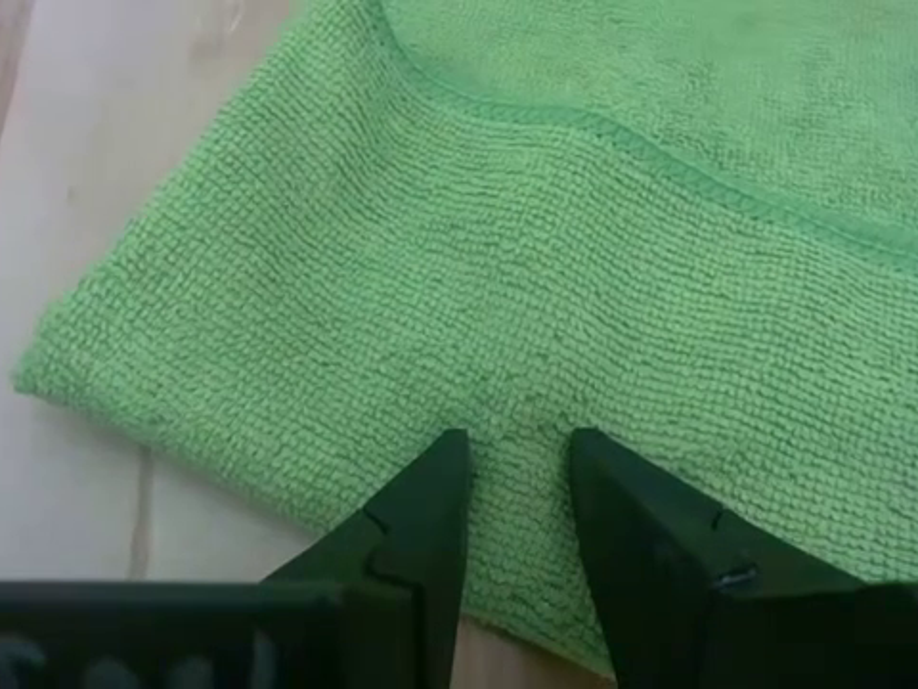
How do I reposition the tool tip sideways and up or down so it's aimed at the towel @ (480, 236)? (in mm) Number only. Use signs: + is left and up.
(+7, +34)

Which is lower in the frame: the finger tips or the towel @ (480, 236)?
the finger tips

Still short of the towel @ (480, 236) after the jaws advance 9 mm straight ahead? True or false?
true

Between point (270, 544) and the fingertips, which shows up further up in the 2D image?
the fingertips

